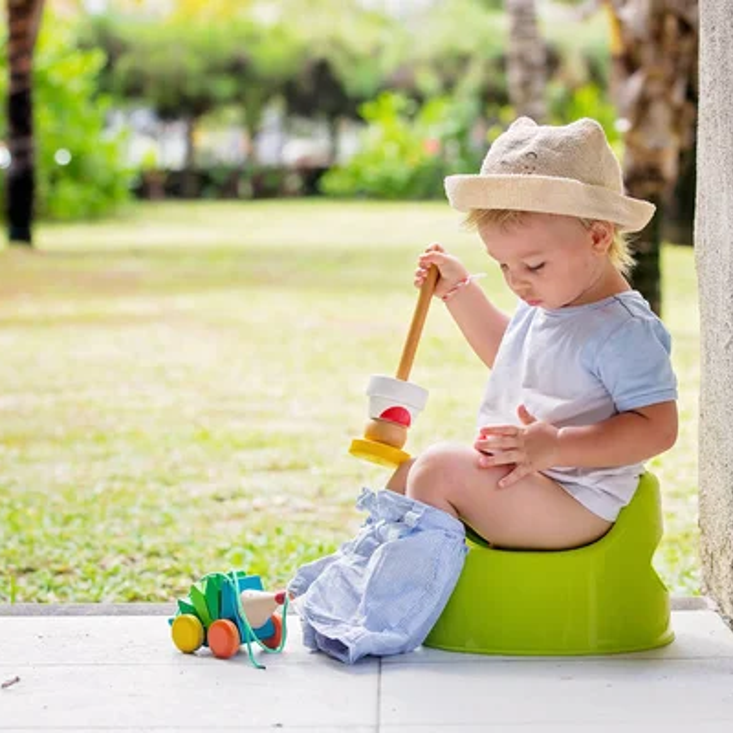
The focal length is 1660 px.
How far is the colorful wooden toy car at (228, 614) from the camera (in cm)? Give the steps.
Edges: (169, 619), (286, 619)
Actual size ~ 20.1 cm
Apparent size = 286 - 169 = 117 px
Depth = focal length * actual size / apparent size = 1660 * 20.1 / 117 = 285.2 cm
